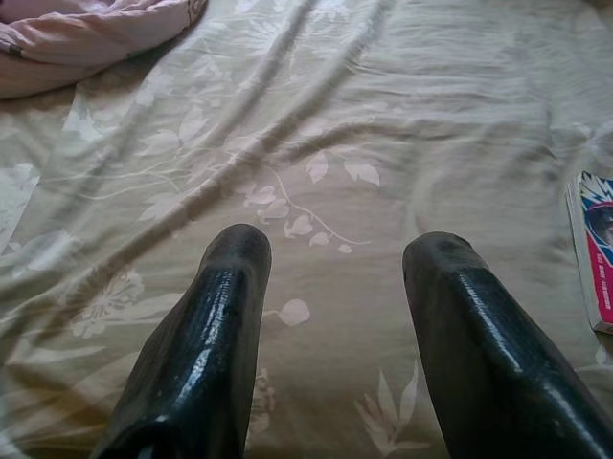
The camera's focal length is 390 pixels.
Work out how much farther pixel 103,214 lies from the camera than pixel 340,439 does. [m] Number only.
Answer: 0.066
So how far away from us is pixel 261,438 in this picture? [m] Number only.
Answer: 0.272
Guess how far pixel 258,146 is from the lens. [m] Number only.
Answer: 0.377
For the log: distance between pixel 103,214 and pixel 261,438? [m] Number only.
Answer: 0.226
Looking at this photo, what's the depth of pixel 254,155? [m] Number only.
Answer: 0.372
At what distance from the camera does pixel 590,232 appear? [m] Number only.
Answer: 0.322
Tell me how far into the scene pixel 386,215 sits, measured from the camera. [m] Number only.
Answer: 0.342
